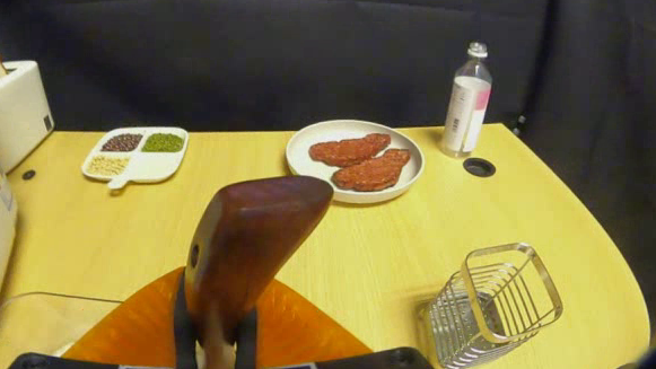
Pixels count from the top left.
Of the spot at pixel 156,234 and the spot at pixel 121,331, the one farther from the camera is the spot at pixel 156,234.
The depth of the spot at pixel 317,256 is 15.6 inches.
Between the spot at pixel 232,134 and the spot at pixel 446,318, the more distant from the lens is the spot at pixel 232,134.
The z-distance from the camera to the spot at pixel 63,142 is 20.7 inches.
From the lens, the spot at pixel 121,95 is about 24.1 inches away.
